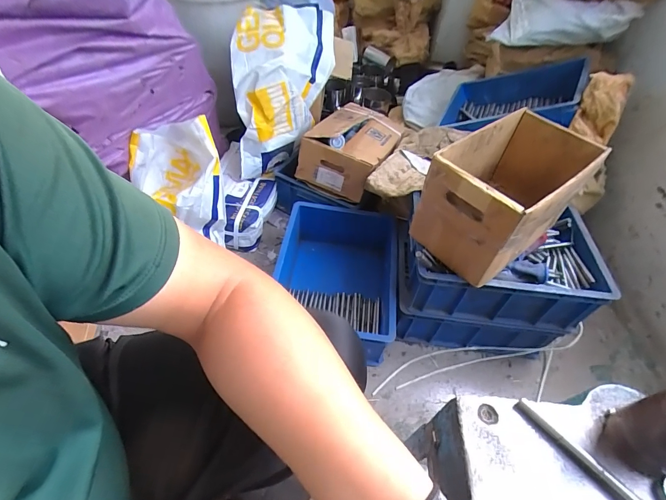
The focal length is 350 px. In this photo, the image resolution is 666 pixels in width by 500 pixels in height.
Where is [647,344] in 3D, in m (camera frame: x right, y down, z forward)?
(0.847, 0.253, 0.951)

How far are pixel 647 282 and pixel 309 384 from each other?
118.2cm

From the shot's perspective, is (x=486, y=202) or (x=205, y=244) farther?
(x=486, y=202)

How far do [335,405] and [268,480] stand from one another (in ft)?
0.663

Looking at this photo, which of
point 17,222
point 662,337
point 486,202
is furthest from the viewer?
point 662,337

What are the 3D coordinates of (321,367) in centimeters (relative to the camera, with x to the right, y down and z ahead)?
(-0.9, 9.6, 29.0)

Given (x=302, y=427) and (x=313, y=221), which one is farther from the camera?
(x=313, y=221)

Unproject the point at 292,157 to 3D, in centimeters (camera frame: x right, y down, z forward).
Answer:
(-12.7, -29.1, 110.6)

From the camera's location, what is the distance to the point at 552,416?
1.260ft

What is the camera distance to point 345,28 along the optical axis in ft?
5.402

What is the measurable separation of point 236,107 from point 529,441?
39.91 inches

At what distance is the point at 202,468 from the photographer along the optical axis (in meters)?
0.379

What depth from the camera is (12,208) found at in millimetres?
193

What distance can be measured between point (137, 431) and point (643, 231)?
51.36 inches

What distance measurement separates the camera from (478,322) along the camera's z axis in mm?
805

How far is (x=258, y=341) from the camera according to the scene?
0.289 metres

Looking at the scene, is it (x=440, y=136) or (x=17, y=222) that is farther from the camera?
(x=440, y=136)

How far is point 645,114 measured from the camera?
102.0cm

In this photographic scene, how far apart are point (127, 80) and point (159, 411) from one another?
748 millimetres

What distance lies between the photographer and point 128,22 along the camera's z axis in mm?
741

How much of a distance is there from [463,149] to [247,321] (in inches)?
21.15

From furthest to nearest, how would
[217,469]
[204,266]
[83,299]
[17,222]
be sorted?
[217,469] > [204,266] > [83,299] > [17,222]

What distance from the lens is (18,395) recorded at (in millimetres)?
218
